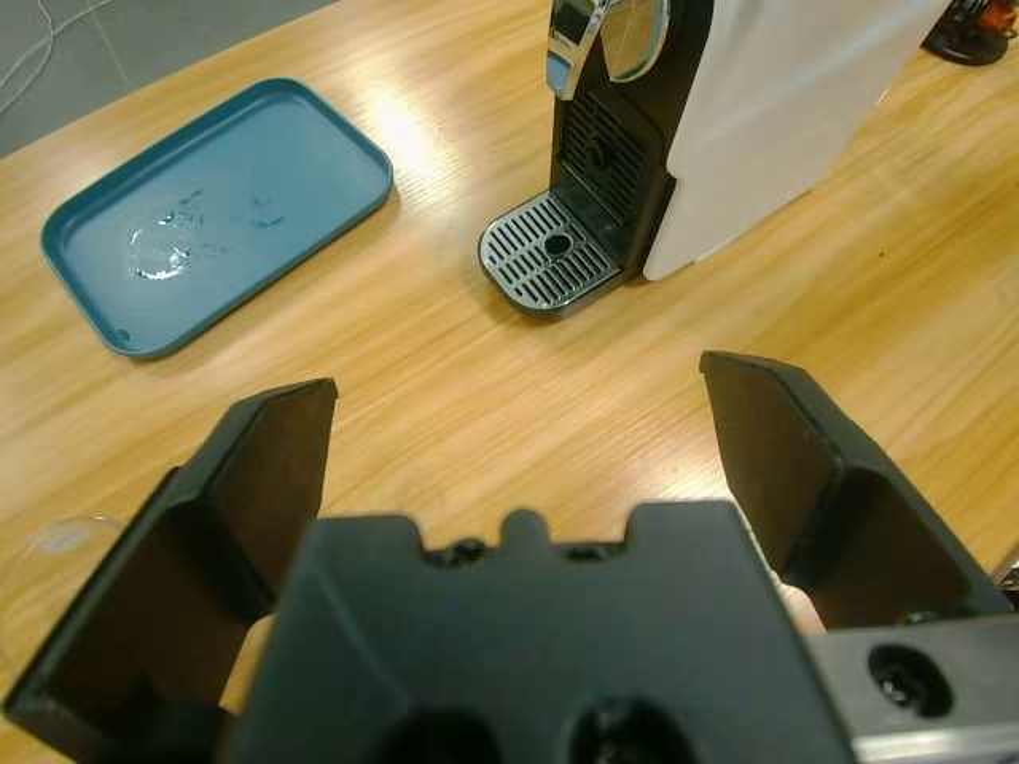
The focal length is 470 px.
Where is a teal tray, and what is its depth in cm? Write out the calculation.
Location: (214, 207)
Edges: (78, 306), (345, 118)
Apparent size = √((345 − 78)² + (306 − 118)²) = 327 px
True size ≈ 24.0 cm
Depth = focal length × true size / apparent size = 470 × 24.0 / 327 = 34.5 cm
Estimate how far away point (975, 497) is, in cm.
29.2
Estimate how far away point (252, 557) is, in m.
0.079
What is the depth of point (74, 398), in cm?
31.1
